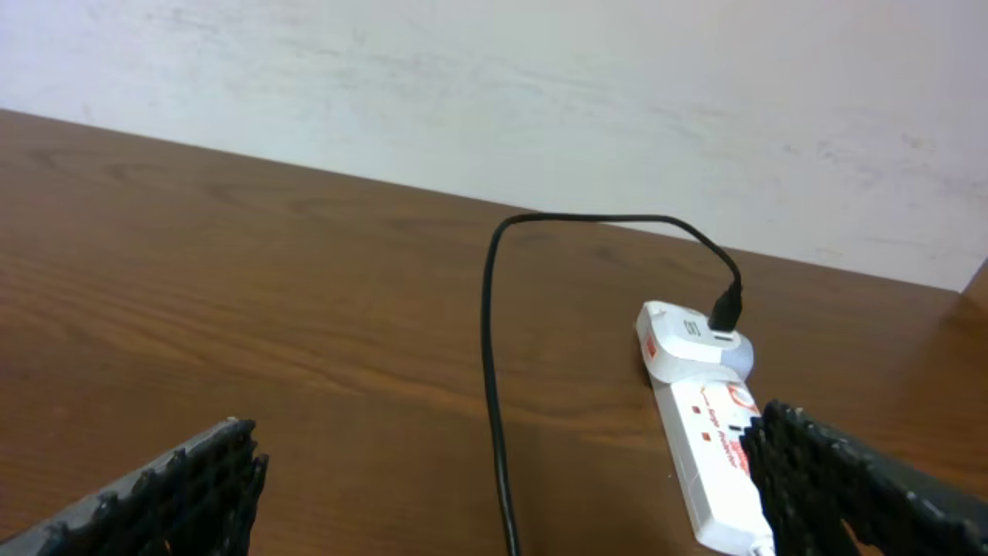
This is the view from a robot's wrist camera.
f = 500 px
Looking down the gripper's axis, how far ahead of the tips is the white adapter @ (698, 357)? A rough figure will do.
8 inches.
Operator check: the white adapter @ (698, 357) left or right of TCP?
Right.
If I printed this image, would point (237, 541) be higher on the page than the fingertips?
No.
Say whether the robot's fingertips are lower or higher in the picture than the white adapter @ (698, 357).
Lower.
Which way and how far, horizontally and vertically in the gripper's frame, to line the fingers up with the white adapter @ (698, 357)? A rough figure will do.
Right: 5 inches / down: 5 inches.
